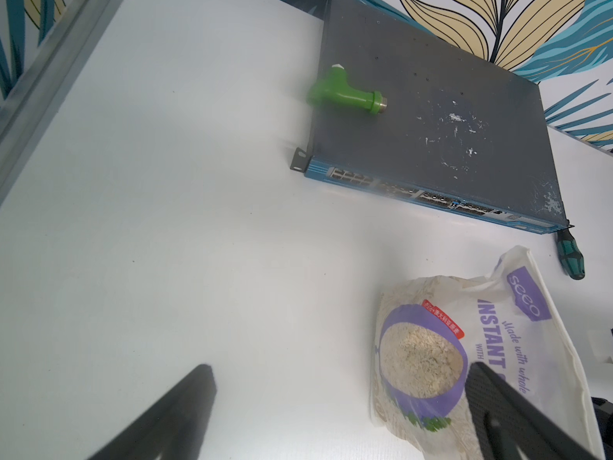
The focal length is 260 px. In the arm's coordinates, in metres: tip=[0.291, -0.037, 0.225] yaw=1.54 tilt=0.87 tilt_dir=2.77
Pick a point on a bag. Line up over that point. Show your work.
Bag: at (450, 322)
Spot straight below the gripper: (267, 341)
Gap right in the image ~ 0.122 m
Gap up in the image ~ 0.016 m
Image right, in the arm's axes = (cos(yaw), sin(yaw)) = (cos(1.54), sin(1.54)) = (0.031, 1.000)
Image up, in the arm's axes = (-sin(yaw), cos(yaw)) = (-1.000, 0.031)
Move = gap right * image right + gap up * image up = 0.122 * (0.031, 1.000) + 0.016 * (-1.000, 0.031) = (-0.012, 0.122) m
New position = tip + move = (0.291, -0.037) + (-0.012, 0.122) = (0.279, 0.085) m
Distance to move = sqrt((-0.012)**2 + 0.122**2) = 0.123 m
Lined up to begin with (within 0.02 m)? 0.123 >= 0.02, so no
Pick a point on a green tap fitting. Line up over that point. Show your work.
Green tap fitting: at (330, 89)
Spot straight below the gripper: (267, 341)
Gap right in the image ~ 0.046 m
Gap up in the image ~ 0.274 m
Image right, in the arm's axes = (cos(yaw), sin(yaw)) = (cos(1.54), sin(1.54)) = (0.031, 1.000)
Image up, in the arm's axes = (-sin(yaw), cos(yaw)) = (-1.000, 0.031)
Move = gap right * image right + gap up * image up = 0.046 * (0.031, 1.000) + 0.274 * (-1.000, 0.031) = (-0.273, 0.054) m
New position = tip + move = (0.291, -0.037) + (-0.273, 0.054) = (0.018, 0.017) m
Distance to move = sqrt((-0.273)**2 + 0.054**2) = 0.278 m
Lined up to begin with (within 0.02 m)? 0.278 >= 0.02, so no
